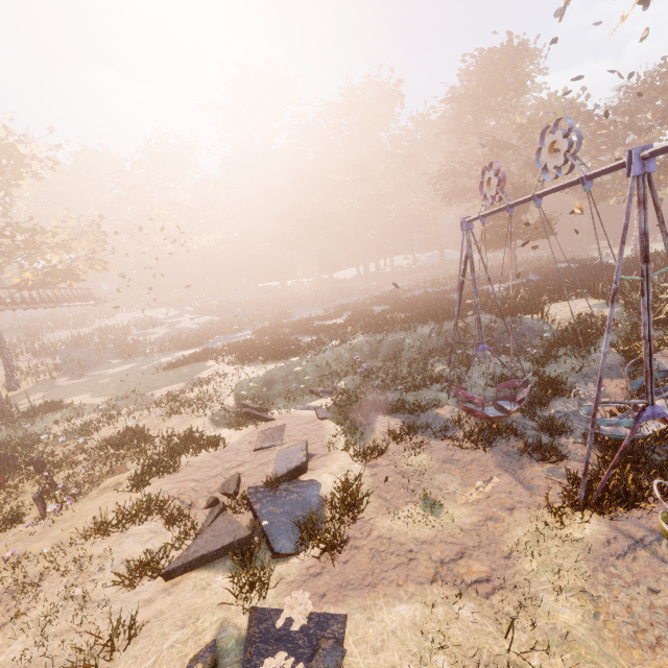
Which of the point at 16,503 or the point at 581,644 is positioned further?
the point at 16,503

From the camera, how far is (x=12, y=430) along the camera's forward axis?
16.7m

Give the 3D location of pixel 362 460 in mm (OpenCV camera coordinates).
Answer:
(810, 3580, 9430)

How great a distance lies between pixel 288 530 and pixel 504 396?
789 cm

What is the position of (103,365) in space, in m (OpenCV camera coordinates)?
(-21.29, 2.94, 30.89)

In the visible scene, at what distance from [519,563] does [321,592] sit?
3.37 m

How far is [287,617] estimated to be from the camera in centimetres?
545

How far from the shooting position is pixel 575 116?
38.9m

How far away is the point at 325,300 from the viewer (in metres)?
53.8

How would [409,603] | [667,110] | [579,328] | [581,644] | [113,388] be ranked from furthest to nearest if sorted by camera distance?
[667,110] > [113,388] > [579,328] > [409,603] > [581,644]

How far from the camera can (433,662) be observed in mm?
4465

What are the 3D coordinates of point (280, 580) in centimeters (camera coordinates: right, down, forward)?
(-99, 456, 617)

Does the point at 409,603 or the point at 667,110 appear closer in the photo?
the point at 409,603

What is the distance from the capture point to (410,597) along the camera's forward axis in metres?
5.38

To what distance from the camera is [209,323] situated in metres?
42.2

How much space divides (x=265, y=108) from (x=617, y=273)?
67725mm

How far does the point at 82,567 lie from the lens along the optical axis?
278 inches

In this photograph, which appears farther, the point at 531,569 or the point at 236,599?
the point at 236,599

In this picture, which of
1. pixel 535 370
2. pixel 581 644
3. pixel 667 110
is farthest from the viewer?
pixel 667 110

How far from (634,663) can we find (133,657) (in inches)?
283

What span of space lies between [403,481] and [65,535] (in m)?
8.52

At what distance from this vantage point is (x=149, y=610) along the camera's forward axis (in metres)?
6.14

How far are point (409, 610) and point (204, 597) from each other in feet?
12.3
